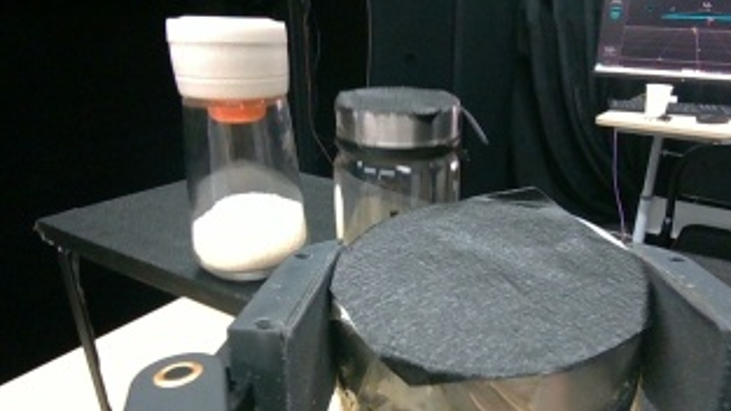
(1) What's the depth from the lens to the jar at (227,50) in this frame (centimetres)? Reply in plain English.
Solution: The jar at (227,50) is at a depth of 23.8 centimetres.
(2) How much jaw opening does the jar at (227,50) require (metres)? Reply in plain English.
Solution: The breadth of the jar at (227,50) is about 0.054 metres.
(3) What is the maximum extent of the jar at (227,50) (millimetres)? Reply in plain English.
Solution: The longest side of the jar at (227,50) is approximately 134 millimetres.
